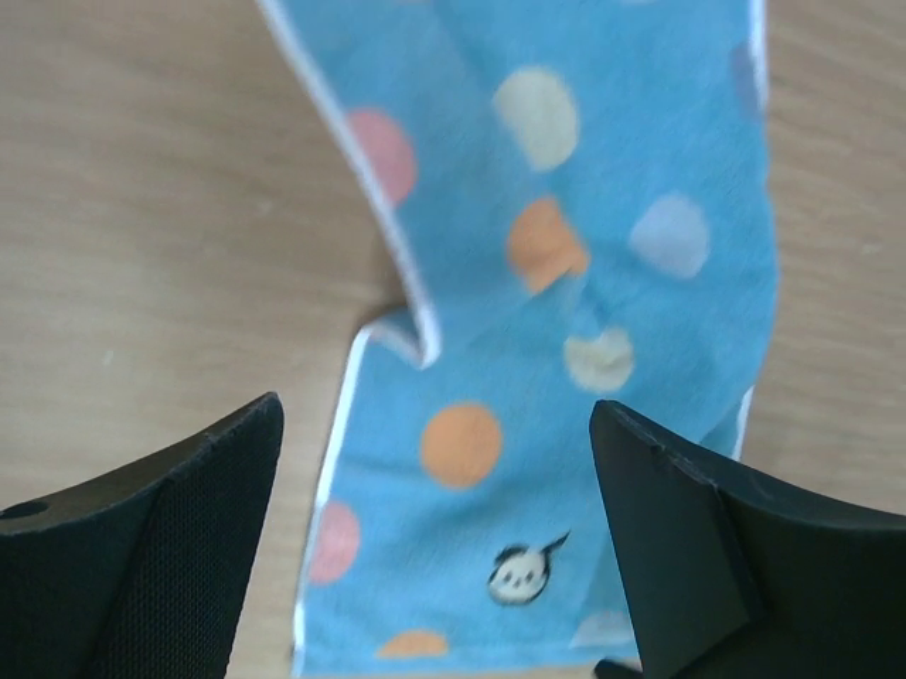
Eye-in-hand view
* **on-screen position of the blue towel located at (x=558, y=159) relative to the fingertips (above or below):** above
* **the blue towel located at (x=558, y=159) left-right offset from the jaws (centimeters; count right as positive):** 5.6
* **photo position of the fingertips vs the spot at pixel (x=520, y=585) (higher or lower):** higher
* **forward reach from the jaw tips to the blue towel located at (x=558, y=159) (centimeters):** 16.1
